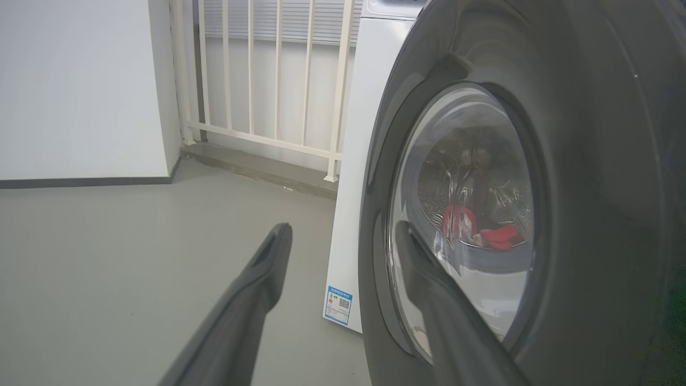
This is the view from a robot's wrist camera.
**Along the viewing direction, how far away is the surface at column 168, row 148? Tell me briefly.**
Maybe 1.43 m.

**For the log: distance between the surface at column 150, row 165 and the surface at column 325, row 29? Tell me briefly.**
roughly 1.16 m

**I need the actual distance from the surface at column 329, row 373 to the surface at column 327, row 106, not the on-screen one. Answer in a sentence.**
I get 1.20 m.

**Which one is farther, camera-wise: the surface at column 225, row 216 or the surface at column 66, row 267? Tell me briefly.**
Farther: the surface at column 225, row 216

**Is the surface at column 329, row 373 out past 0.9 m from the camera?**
no

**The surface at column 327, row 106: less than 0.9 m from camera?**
no

